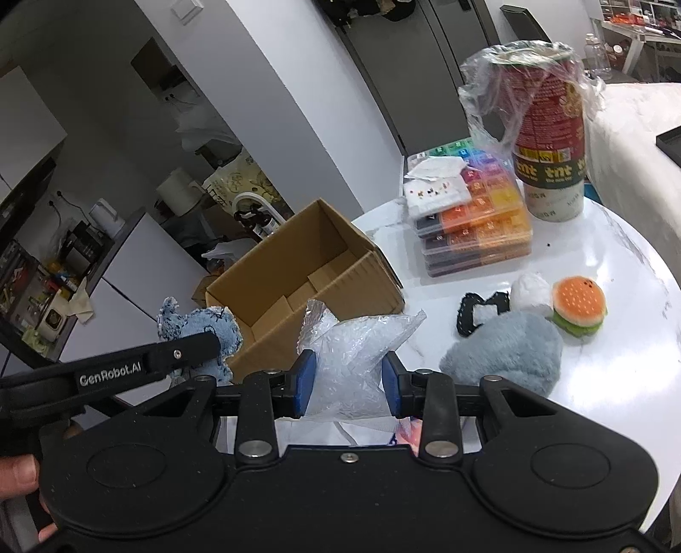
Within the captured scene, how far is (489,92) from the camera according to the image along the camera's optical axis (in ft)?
0.831

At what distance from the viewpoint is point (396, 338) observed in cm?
14.1

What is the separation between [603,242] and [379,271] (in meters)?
0.267

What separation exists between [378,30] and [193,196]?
142.3cm

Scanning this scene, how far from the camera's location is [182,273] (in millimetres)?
1704

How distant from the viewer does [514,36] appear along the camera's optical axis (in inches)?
43.44

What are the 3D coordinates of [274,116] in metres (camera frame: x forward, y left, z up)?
(0.855, 0.229, 0.500)

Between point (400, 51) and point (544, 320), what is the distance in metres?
1.698

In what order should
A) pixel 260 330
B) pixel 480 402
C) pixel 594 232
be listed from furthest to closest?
1. pixel 260 330
2. pixel 594 232
3. pixel 480 402

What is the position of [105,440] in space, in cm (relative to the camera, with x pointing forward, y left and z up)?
(4.7, 5.3, -3.5)

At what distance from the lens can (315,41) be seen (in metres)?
1.029

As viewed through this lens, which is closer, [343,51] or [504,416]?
[504,416]

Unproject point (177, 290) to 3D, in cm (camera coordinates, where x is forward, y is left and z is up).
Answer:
(165.1, 99.9, -5.8)

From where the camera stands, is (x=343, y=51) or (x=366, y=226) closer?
(x=366, y=226)

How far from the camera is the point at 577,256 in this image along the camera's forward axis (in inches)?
11.31

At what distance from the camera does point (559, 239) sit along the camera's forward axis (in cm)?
31.4

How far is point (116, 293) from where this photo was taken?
1.297 metres

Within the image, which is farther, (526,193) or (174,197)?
(174,197)

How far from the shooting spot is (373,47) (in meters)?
1.359

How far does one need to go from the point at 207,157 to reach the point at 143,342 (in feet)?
4.379

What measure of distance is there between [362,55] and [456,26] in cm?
54.1

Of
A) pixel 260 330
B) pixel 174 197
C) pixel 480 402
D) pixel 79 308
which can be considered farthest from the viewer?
pixel 174 197

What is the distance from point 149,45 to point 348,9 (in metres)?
1.260
